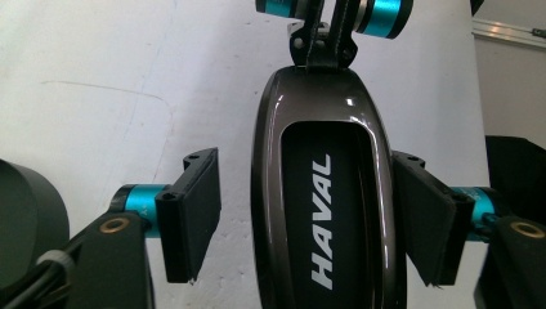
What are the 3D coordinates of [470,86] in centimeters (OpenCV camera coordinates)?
(18.1, -6.2, 25.5)

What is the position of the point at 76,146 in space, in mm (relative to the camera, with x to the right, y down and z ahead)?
(-164, -7, 231)

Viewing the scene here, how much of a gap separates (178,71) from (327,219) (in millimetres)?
222

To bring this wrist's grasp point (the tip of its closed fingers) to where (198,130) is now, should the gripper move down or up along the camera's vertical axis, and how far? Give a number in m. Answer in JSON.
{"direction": "up", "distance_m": 0.028}

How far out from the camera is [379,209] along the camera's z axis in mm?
81

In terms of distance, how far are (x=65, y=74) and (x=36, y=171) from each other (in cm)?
9.5

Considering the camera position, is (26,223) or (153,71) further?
(153,71)

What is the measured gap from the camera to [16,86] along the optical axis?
9.94 inches

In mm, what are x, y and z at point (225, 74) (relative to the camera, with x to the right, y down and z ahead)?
(-44, -75, 258)

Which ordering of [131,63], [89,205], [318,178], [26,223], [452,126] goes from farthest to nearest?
[131,63], [452,126], [89,205], [26,223], [318,178]

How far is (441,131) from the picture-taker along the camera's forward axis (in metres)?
0.238

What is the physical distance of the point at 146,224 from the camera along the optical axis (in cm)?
7.7

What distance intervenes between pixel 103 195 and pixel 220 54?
159 mm

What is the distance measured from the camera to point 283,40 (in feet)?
0.895

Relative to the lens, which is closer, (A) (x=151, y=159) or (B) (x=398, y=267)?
(B) (x=398, y=267)

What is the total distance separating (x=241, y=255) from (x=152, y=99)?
0.155 m

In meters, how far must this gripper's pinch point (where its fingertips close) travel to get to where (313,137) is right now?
0.023

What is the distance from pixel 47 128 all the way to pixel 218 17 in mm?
187

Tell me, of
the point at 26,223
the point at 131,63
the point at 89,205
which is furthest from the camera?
the point at 131,63

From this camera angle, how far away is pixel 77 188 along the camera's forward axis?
0.717 ft

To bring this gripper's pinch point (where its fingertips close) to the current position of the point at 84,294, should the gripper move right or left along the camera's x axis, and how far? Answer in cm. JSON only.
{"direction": "left", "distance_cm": 4.4}

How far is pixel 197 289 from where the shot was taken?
193 millimetres

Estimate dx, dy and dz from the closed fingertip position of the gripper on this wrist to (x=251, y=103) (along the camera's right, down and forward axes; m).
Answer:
(-0.029, -0.052, 0.134)

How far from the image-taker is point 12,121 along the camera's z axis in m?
0.240

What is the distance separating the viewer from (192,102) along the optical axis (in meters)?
0.247

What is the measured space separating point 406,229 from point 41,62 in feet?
1.094

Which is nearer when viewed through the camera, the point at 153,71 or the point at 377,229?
the point at 377,229
